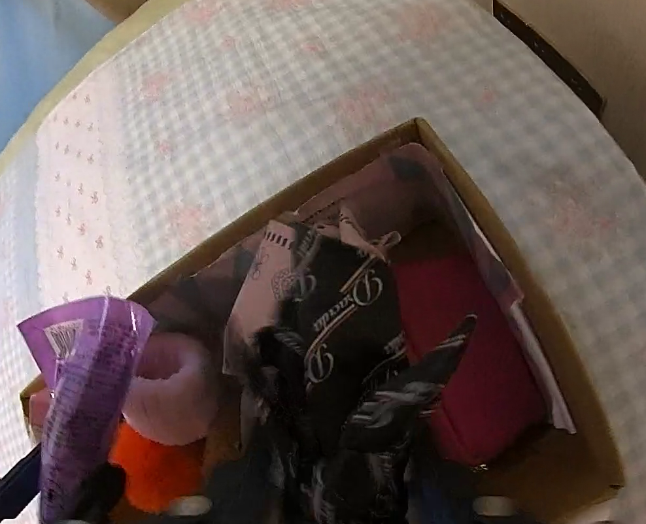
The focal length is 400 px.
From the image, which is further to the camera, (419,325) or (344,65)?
(344,65)

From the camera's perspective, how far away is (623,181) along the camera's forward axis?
199 mm

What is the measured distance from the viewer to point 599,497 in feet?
0.308

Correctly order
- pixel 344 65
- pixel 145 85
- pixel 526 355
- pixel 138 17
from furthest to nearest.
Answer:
pixel 138 17 → pixel 145 85 → pixel 344 65 → pixel 526 355

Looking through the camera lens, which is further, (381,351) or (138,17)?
(138,17)

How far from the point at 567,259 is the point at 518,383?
9.6 cm

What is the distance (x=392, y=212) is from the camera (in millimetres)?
207

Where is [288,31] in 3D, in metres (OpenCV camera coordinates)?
(-0.034, -0.221, 0.338)

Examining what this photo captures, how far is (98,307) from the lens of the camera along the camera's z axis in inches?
5.56

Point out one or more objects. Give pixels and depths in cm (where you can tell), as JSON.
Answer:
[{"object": "red pouch", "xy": [475, 353]}, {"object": "box", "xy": [581, 408], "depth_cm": 10.9}, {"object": "black patterned cloth", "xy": [350, 406]}, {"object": "pink roll", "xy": [170, 393], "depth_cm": 18.2}, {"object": "checked bedcover", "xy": [272, 79], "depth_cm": 32.5}]

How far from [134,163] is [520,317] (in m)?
0.366

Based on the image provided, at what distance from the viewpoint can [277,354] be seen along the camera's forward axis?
0.116 m

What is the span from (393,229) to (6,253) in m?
0.532

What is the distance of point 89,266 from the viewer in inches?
13.86

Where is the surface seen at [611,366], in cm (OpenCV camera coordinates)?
(16.4, 5.3, 18.1)

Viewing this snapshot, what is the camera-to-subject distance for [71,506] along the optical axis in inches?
4.56

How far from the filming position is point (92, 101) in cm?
43.5

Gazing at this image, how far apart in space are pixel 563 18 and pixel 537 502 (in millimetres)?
520
